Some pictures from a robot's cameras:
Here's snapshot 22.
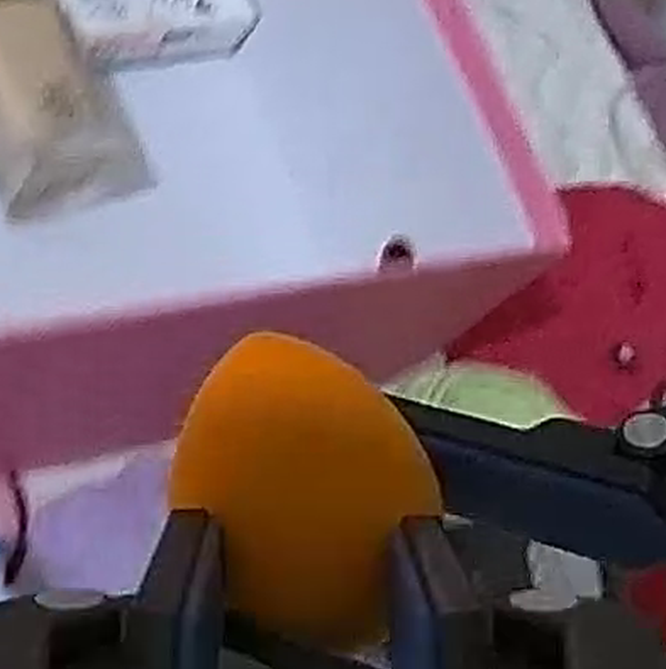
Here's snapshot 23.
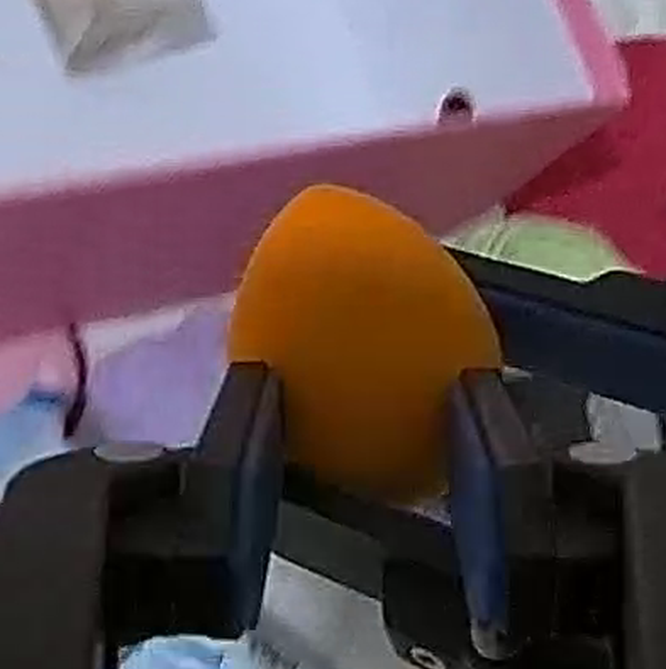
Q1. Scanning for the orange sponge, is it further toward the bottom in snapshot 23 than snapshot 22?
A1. no

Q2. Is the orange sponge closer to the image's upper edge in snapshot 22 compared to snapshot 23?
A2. no

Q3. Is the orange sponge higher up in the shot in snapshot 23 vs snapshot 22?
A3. yes

